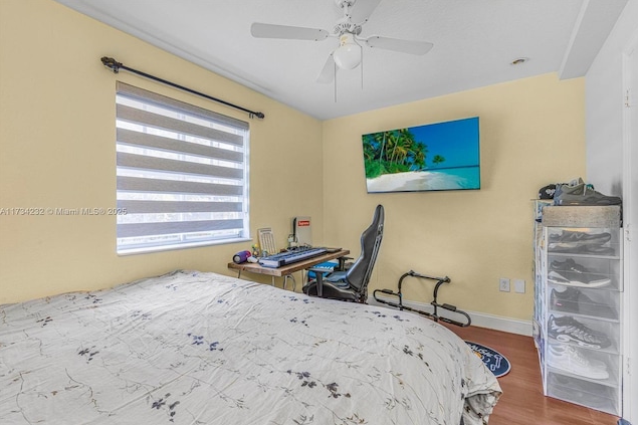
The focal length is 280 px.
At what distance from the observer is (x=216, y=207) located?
8.39 feet

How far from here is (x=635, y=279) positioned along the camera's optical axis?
148 cm

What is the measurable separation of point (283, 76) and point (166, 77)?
99cm

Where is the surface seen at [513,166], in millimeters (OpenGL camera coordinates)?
(1891, 448, -2686)

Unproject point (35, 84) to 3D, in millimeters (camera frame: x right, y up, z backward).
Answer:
(-1586, 715, -1558)

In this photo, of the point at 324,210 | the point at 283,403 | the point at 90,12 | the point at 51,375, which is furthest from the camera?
the point at 324,210

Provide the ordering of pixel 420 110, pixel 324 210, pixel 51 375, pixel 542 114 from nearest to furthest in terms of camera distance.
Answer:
1. pixel 51 375
2. pixel 542 114
3. pixel 420 110
4. pixel 324 210

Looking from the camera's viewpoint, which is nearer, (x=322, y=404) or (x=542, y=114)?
(x=322, y=404)

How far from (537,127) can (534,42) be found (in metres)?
0.82

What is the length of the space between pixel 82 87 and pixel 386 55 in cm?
213

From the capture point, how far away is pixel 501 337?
2.64 m

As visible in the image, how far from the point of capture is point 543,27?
73.8 inches

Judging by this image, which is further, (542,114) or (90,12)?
(542,114)

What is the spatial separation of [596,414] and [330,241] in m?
2.78

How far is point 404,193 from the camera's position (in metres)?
3.27

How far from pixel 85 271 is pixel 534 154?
12.1 ft

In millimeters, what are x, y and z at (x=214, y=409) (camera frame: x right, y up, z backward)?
(-272, -514, -726)

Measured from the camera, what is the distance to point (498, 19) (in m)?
1.81

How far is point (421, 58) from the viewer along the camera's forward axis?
2281 mm

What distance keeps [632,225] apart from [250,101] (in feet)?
9.78

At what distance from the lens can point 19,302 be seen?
1.47 m

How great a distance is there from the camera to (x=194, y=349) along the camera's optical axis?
1.06 metres

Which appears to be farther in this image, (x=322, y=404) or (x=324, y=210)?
(x=324, y=210)
